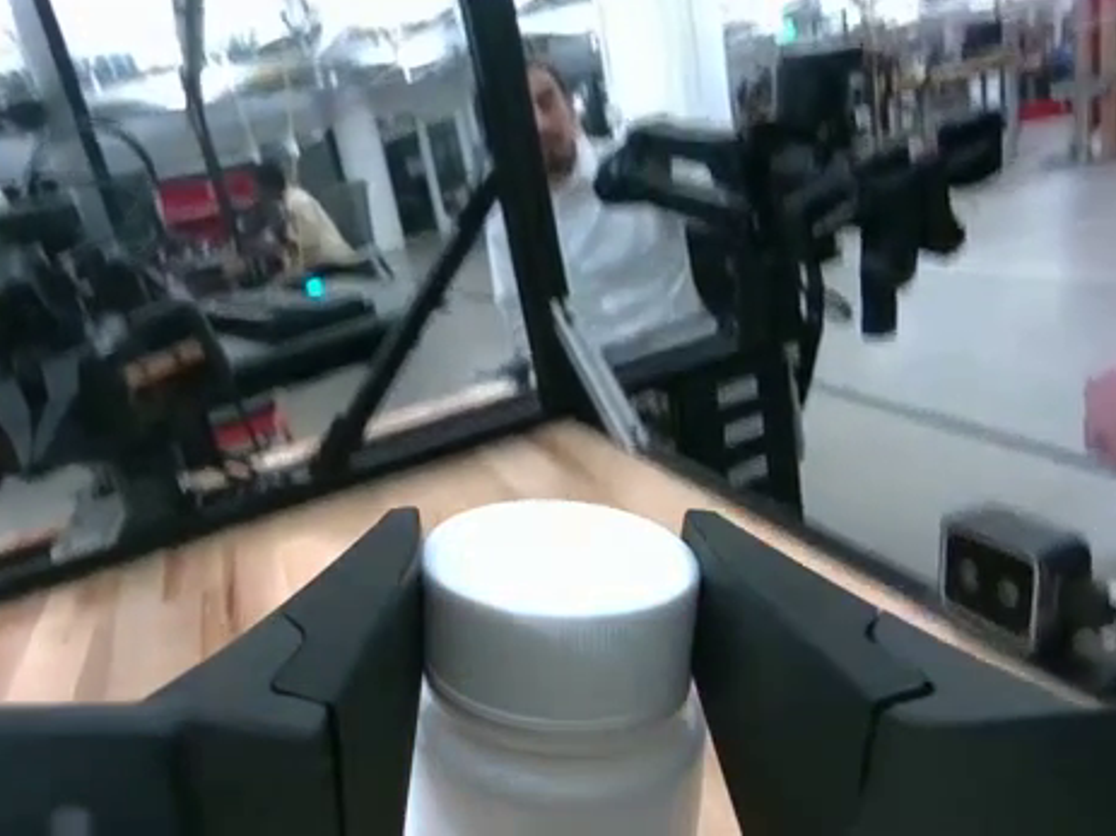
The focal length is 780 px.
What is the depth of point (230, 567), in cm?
54.6
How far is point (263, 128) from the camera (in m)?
3.527
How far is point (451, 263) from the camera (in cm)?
58.9
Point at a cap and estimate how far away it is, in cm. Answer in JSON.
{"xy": [562, 620], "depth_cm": 8.2}
